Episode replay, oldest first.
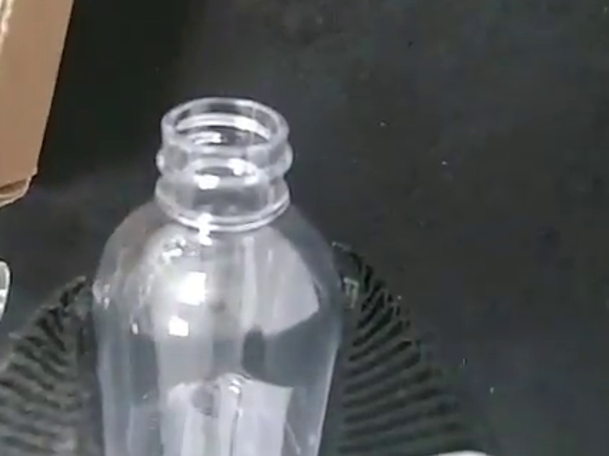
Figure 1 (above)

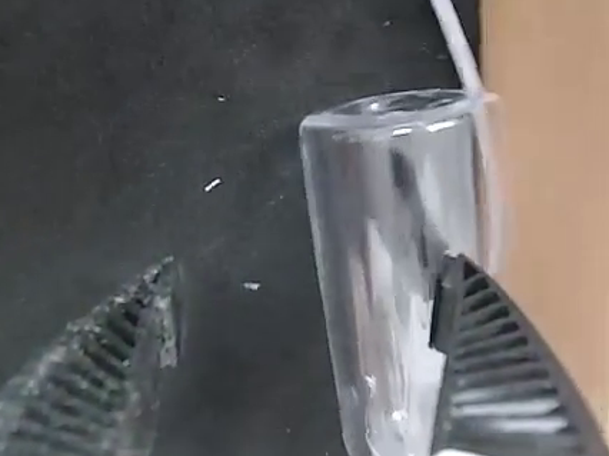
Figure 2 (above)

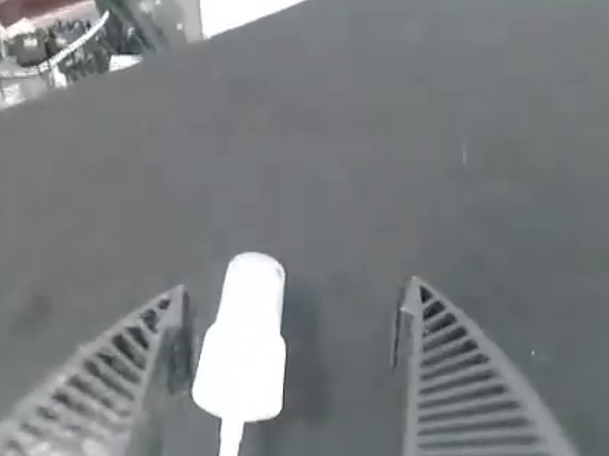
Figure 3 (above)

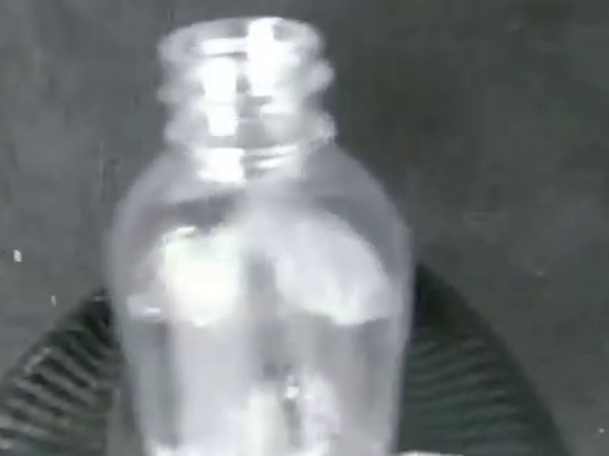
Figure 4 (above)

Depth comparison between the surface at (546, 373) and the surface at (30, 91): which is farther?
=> surface at (546, 373)
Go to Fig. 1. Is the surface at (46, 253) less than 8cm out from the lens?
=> No
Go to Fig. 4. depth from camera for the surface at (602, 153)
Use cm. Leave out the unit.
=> 13.3
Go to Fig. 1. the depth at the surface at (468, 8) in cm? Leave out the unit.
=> 16.4
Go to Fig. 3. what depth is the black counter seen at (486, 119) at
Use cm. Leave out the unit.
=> 22.7
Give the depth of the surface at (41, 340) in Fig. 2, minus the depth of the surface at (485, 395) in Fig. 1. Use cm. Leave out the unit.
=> -2.4
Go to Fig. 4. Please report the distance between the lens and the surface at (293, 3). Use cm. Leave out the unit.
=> 11.8
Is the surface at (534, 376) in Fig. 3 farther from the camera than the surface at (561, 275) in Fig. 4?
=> Yes
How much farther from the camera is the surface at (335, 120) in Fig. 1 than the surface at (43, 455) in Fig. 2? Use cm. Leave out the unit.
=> 7.9
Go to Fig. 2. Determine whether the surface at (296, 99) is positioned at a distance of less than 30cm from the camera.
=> Yes
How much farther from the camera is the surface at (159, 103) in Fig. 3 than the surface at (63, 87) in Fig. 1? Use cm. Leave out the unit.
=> 8.1
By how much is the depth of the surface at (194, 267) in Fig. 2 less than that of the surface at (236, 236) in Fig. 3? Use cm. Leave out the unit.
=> 4.2
